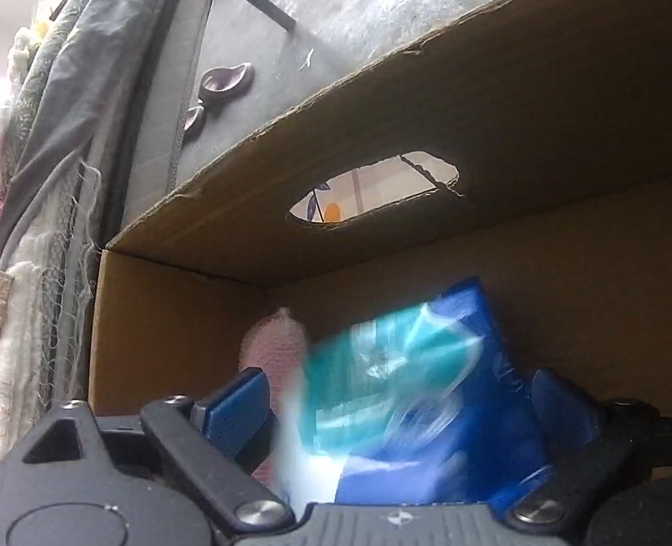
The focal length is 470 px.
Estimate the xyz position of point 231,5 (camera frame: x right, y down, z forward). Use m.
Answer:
(-0.414, -0.965, 1.522)

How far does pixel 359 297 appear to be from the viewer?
245 mm

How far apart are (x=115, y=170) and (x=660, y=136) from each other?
2.296ft

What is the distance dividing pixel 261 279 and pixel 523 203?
0.156 meters

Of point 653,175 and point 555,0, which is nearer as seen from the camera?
point 555,0

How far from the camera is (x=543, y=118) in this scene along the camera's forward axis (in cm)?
12.6

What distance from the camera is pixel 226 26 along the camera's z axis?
1.483m

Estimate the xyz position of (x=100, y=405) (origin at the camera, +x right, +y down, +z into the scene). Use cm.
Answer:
(-11.9, 6.5, 21.1)

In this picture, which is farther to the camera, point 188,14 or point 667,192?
point 188,14

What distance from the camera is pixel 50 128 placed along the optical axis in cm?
56.2

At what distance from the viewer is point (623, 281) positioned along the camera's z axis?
155mm

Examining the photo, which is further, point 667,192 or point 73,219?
point 73,219

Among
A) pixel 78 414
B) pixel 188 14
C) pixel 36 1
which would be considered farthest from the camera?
pixel 36 1

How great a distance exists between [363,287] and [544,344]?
10.0cm

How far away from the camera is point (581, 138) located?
0.132 metres

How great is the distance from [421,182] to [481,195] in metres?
0.025

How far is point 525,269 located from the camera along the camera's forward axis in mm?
186

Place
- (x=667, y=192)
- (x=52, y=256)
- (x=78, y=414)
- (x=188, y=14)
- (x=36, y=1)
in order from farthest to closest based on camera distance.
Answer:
(x=36, y=1)
(x=188, y=14)
(x=52, y=256)
(x=667, y=192)
(x=78, y=414)

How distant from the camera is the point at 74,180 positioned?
55.8 cm

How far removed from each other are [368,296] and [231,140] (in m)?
1.070

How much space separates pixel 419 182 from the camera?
18.5 cm

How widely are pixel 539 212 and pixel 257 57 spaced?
126.3cm

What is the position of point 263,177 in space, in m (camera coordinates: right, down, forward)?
(-0.027, -0.035, 0.171)
